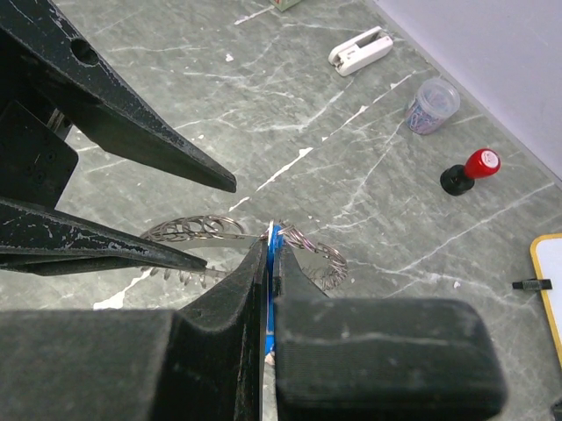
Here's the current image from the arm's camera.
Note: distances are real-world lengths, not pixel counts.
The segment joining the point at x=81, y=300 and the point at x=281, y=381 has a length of 15.8 in.
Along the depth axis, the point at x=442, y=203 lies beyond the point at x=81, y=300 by 4.7 in.
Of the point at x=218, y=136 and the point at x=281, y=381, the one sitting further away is the point at x=218, y=136.
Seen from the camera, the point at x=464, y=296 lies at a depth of 17.3 in.
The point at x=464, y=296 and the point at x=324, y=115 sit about 12.1 in from each other.
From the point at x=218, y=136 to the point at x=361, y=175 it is 7.8 in.
